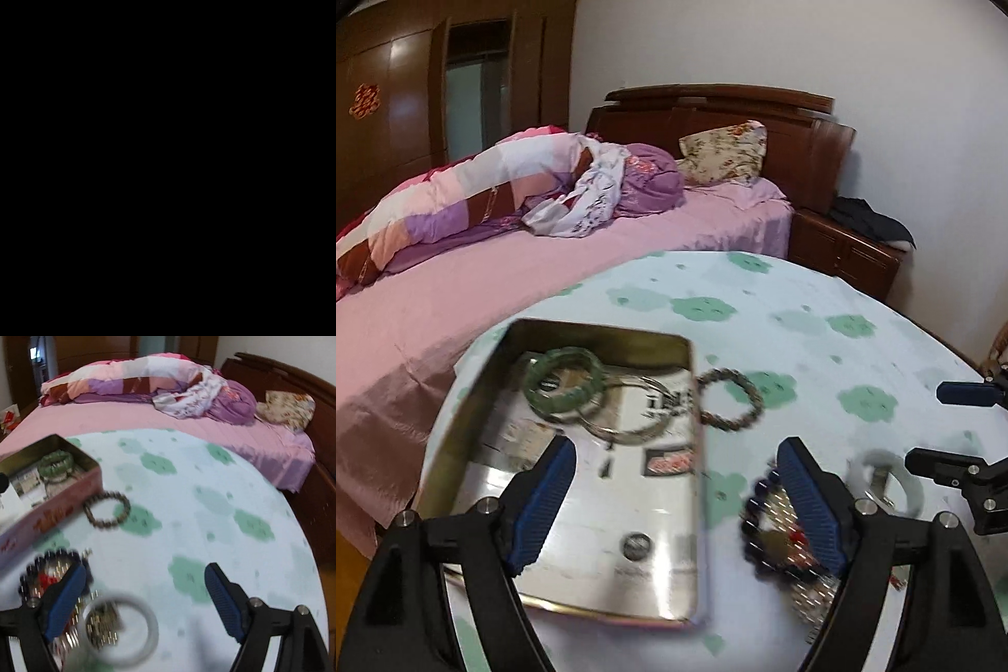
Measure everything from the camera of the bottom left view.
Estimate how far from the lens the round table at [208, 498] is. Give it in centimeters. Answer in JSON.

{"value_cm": 26.2}

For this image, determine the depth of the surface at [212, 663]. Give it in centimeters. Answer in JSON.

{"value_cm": 12.0}

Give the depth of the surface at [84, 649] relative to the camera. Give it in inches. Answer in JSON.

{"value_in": 4.4}

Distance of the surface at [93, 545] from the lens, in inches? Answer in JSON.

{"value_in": 7.5}

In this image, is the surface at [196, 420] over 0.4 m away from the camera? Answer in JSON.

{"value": true}

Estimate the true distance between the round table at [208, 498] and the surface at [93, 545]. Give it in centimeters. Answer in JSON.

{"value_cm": 16.8}

